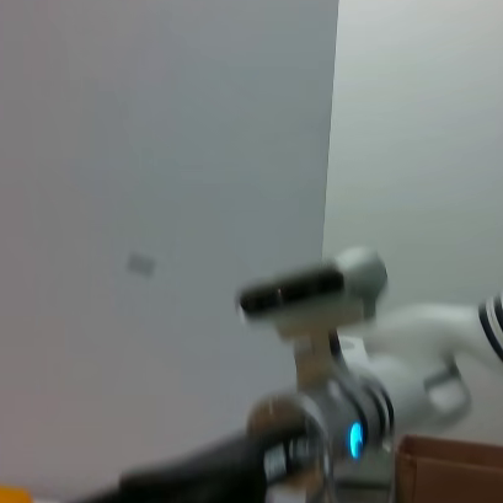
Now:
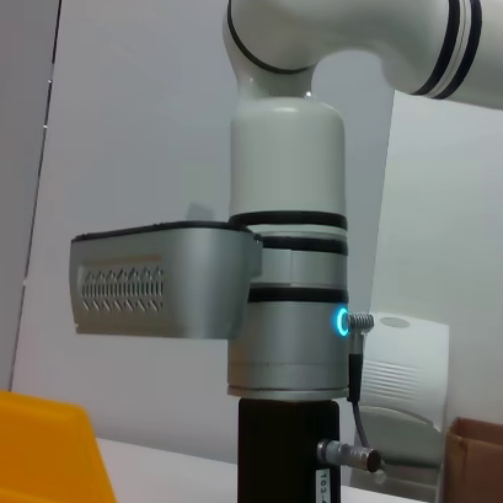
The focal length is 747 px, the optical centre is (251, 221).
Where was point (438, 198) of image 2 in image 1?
[375, 221]
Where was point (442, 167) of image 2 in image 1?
[376, 190]
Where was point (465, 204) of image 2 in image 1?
[401, 225]
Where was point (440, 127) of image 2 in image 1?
[373, 151]
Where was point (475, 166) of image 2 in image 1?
[408, 188]
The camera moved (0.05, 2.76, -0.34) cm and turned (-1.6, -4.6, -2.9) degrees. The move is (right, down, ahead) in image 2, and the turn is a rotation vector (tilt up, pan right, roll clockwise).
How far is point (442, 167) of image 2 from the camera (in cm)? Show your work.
Same point in image 1: (376, 190)
Lens distortion: small
With the camera's turn undone = (376, 190) rotated by (1.6, 4.6, 2.9) degrees = (441, 176)
Shift in y = 176 - 167 = 9 px, too small to triangulate
Depth ~ 241.5 cm
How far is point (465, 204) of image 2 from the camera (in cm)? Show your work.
Same point in image 1: (401, 225)
Lens distortion: small
With the camera's turn undone = (401, 225) rotated by (1.6, 4.6, 2.9) degrees = (465, 213)
Shift in y = 213 - 204 = 9 px, too small to triangulate
Depth ~ 241.0 cm
